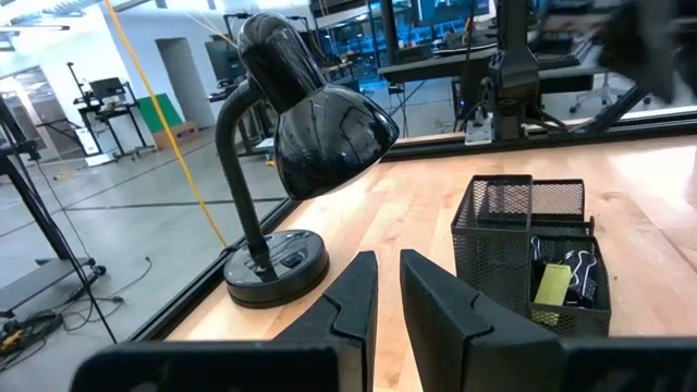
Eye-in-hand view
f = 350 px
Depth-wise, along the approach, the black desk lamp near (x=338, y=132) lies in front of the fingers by 220 millimetres.
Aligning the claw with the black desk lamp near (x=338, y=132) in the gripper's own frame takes 23 millimetres to the left and 5 millimetres up.
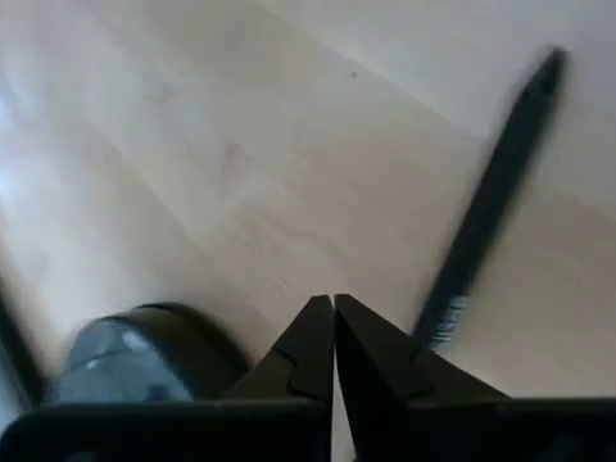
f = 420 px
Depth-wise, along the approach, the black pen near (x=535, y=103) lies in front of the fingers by 12 millimetres.
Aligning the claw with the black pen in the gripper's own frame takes 52 millimetres to the right and 51 millimetres up.
